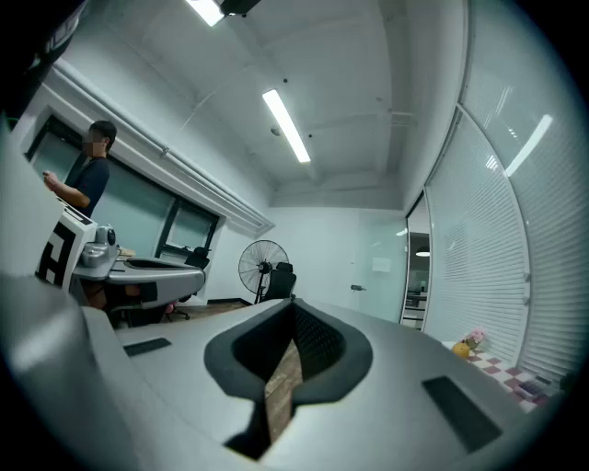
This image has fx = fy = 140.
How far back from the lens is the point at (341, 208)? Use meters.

~2.863 meters

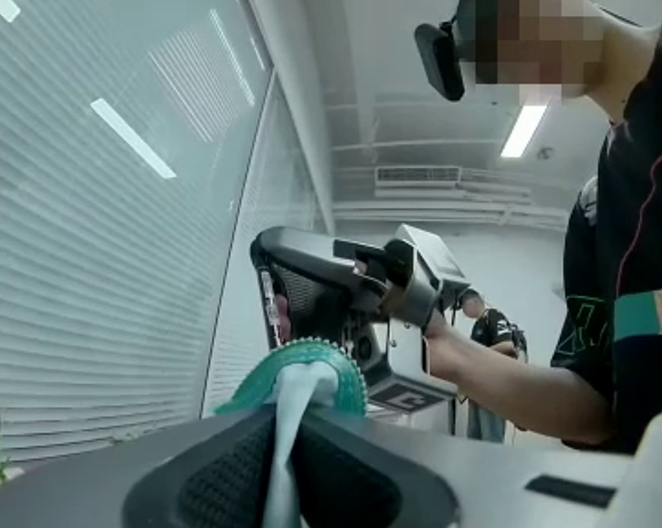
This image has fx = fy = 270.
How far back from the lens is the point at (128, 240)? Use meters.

~0.457 meters

